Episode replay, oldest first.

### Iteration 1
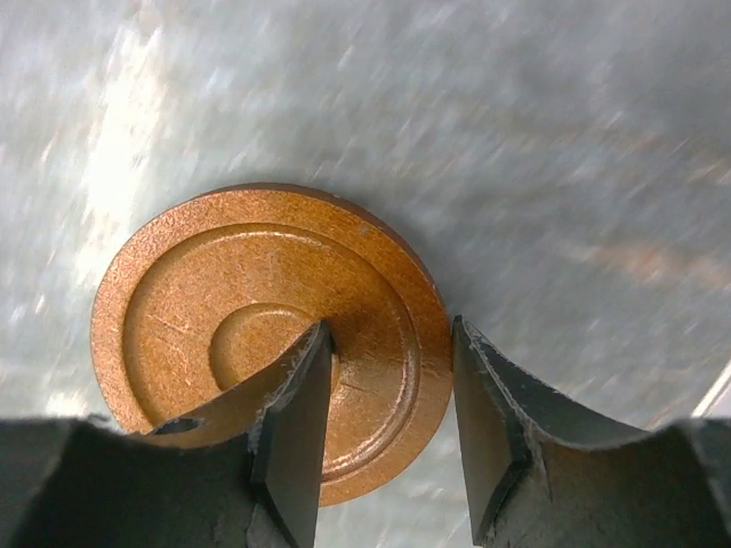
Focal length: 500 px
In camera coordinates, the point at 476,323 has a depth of 6.0 inches.

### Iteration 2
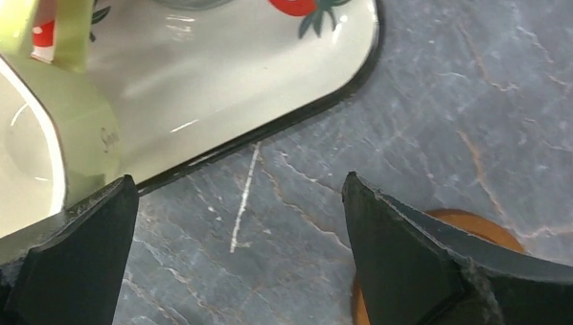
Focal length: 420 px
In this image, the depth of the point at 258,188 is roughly 9.3 inches.
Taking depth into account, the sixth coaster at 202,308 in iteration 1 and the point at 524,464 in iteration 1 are 4.3 inches apart.
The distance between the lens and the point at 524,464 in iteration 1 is 2.4 inches.
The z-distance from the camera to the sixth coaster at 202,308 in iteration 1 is 5.8 inches.
